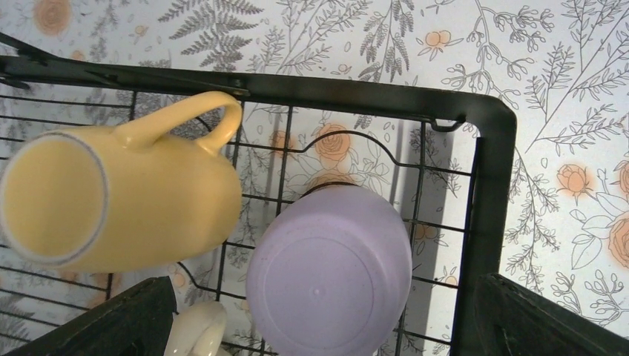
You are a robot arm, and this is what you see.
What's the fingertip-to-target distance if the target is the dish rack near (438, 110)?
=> 140 millimeters
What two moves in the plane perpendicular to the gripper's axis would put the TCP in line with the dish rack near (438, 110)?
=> 69 millimeters to the right and 27 millimeters up
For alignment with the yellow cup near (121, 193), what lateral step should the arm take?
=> 82 millimeters to the left
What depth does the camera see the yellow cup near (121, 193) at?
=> 130 millimeters
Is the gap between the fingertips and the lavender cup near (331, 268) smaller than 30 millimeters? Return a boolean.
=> True
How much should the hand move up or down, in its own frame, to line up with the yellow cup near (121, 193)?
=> 11 millimeters up
